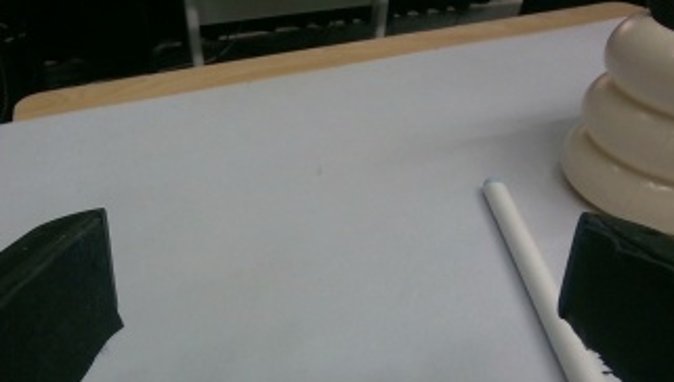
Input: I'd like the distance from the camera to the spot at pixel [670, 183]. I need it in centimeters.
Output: 24.7 centimeters
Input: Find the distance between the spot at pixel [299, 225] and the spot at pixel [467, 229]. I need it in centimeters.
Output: 9.4 centimeters
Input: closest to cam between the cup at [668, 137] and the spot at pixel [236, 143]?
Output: the cup at [668, 137]
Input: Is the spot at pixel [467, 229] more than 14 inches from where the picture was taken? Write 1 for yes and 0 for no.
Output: 0
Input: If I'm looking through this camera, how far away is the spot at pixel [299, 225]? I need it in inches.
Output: 10.1 inches
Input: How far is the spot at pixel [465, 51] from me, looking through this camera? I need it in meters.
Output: 0.477 meters
